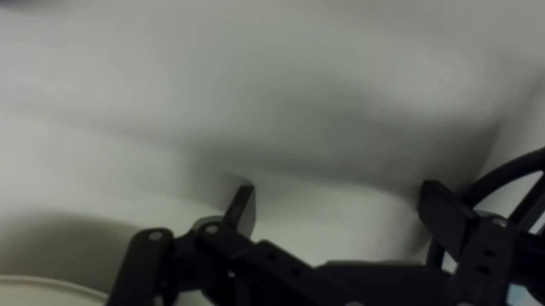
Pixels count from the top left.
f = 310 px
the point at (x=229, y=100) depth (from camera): 6 in
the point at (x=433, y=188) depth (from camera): 6 in
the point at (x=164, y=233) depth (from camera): 4 in
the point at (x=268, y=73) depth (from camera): 5 in
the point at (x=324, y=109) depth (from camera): 6 in
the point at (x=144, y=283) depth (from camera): 3 in
